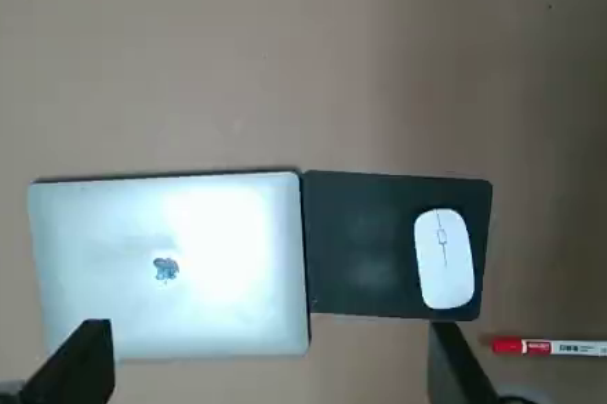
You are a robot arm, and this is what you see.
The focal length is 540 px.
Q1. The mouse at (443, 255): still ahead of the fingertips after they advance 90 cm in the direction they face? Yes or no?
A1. No

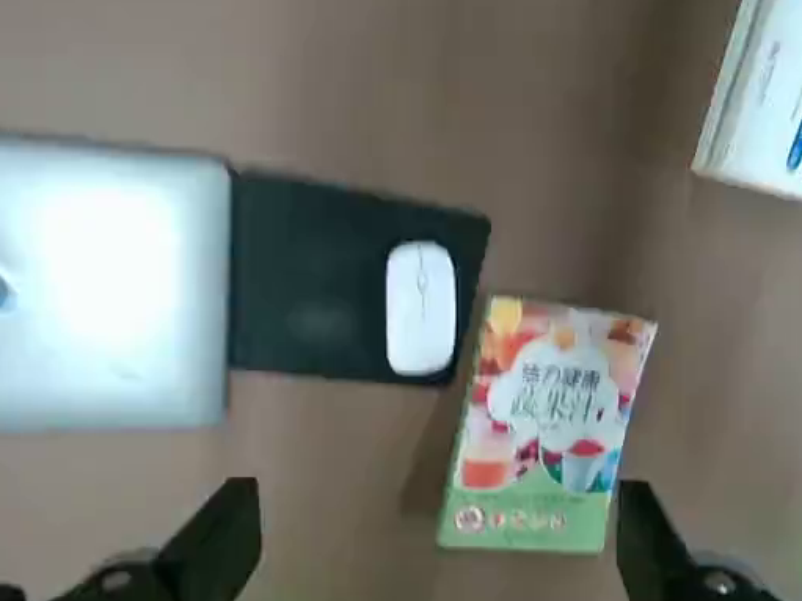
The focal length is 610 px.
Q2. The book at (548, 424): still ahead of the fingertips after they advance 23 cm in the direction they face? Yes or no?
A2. Yes

